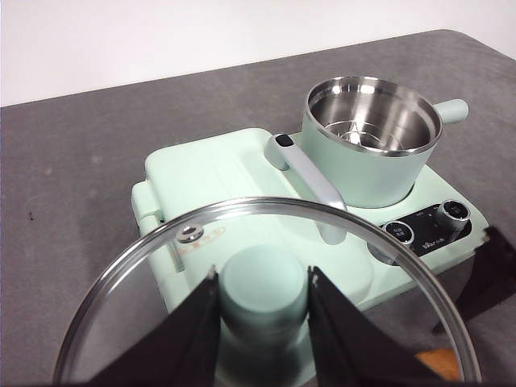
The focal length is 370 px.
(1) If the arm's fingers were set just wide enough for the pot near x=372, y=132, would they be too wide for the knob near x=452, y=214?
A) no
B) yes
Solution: B
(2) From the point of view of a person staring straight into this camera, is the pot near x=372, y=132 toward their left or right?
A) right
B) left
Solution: B
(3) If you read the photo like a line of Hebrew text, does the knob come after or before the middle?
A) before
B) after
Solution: A
